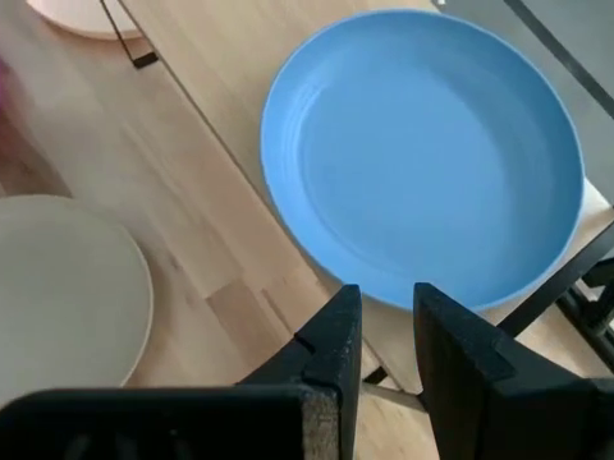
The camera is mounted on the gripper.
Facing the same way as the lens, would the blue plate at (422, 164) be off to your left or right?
right
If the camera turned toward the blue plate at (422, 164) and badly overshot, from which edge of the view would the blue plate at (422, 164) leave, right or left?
left
